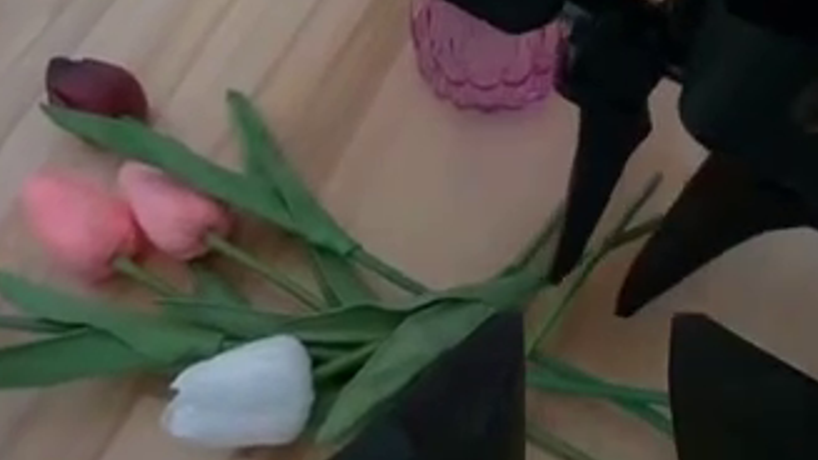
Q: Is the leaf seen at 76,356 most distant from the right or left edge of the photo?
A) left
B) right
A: B
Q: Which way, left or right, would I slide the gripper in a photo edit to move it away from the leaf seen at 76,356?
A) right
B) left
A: A
